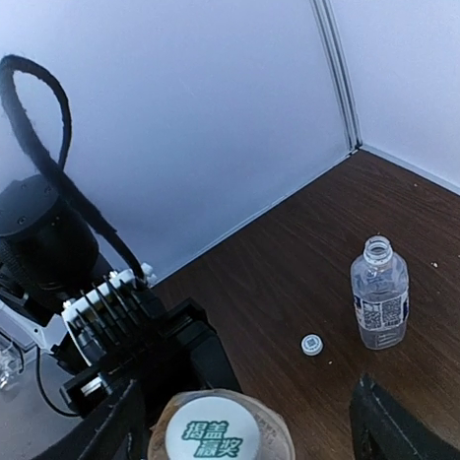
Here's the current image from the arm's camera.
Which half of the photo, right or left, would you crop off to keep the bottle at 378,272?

left

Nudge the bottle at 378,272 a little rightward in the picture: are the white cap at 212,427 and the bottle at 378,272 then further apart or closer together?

further apart

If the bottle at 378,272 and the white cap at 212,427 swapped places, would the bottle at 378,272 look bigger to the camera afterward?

yes

